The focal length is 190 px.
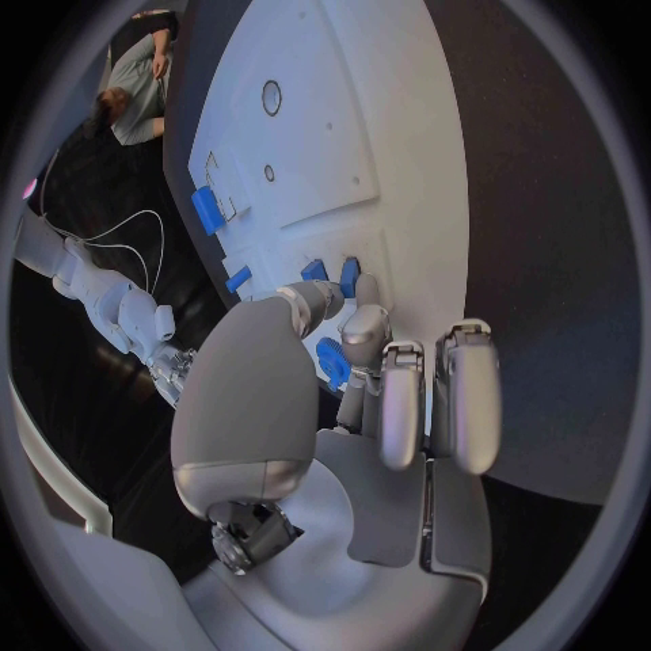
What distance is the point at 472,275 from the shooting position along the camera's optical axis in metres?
0.092

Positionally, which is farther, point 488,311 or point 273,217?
point 273,217

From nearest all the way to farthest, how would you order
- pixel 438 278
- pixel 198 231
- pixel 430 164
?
pixel 430 164 < pixel 438 278 < pixel 198 231

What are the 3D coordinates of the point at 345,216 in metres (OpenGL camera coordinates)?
(0.012, 0.064, -0.124)

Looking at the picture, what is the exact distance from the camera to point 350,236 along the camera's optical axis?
121 mm

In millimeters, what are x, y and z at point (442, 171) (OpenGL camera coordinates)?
(60, 64, -71)

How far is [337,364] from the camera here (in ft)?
0.723

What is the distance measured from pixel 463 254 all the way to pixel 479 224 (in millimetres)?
18

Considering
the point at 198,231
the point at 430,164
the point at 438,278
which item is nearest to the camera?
the point at 430,164

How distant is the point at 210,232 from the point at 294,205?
0.628ft

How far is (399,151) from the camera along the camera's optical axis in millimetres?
78

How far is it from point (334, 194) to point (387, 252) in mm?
48

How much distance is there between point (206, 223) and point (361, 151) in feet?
0.846

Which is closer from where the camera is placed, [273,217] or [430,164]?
[430,164]

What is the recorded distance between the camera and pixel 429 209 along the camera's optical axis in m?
0.087

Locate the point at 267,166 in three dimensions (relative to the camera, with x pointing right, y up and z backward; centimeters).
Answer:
(-5.1, 10.9, -12.9)

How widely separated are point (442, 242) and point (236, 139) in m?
0.198

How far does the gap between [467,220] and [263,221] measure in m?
0.192

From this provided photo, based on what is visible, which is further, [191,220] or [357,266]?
[191,220]

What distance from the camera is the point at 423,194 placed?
85 mm

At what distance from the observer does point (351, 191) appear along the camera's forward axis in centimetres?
10.2

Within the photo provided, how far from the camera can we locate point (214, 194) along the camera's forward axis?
0.213 metres

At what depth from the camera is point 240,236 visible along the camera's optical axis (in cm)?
24.2
